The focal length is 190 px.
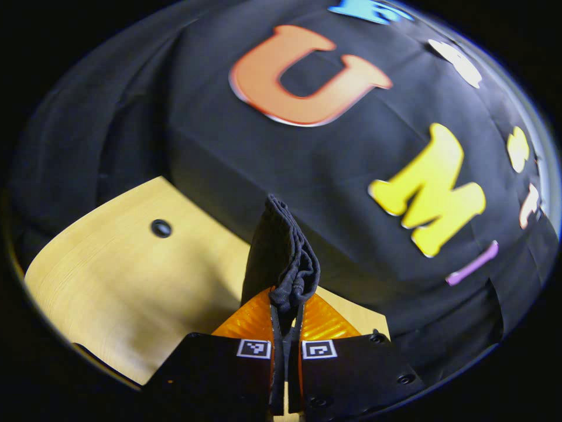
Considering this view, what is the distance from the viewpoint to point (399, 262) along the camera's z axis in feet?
1.431

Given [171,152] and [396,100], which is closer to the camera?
[396,100]

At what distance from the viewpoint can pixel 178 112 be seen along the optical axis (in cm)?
31.6

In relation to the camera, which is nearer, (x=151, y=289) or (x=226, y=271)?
(x=151, y=289)

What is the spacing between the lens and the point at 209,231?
46.9 cm

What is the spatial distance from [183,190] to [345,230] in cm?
41.6

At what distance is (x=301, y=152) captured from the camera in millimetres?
350

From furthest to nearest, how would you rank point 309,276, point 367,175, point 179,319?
1. point 367,175
2. point 179,319
3. point 309,276

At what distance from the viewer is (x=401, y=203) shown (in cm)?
37.1

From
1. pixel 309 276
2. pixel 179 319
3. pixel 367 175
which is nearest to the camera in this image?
pixel 309 276

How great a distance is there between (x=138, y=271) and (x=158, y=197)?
233mm

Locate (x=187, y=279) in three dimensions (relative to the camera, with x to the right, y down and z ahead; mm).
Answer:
(-205, 167, 344)

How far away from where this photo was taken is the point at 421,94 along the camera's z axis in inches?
9.71

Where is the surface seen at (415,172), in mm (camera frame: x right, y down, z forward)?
(299, -101, 332)

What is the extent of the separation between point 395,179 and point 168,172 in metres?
0.544

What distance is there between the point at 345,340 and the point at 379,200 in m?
0.381

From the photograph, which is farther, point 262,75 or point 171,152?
point 171,152

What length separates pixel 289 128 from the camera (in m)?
0.330

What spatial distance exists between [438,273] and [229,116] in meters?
0.776

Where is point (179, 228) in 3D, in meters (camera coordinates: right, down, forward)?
(-0.253, 0.047, 0.417)

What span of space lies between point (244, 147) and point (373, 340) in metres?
0.380

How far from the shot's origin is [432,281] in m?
0.452

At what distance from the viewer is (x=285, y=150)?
1.151 feet
